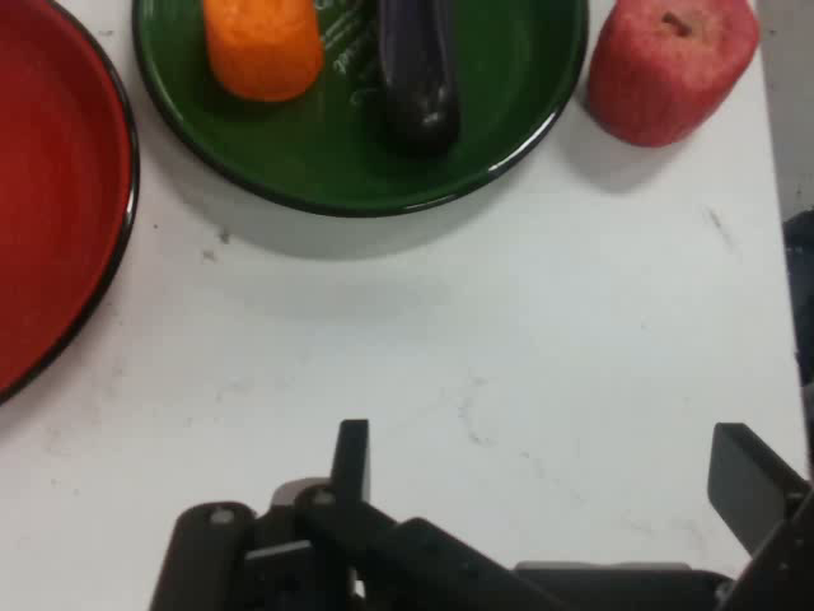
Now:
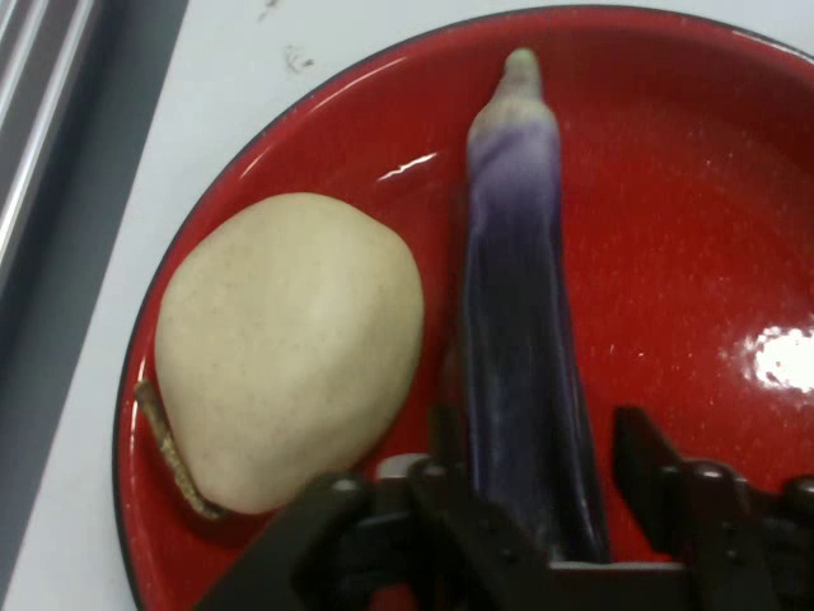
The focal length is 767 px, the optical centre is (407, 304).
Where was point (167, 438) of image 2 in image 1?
out of view
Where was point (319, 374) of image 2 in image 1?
out of view
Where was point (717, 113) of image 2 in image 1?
[16, 33]
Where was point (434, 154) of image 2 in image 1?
out of view
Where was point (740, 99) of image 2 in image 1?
[24, 25]
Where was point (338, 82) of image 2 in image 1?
out of view
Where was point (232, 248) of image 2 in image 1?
out of view
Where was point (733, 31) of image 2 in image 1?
out of view
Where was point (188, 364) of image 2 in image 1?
out of view
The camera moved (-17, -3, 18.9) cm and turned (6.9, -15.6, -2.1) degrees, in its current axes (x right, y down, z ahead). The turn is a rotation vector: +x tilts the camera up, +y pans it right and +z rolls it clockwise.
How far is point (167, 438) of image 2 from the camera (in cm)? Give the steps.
Same point in image 1: out of view, so can't triangulate
Estimated depth ≈ 20.3 cm
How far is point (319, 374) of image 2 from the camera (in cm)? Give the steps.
Same point in image 1: out of view, so can't triangulate
Estimated depth ≈ 18.6 cm
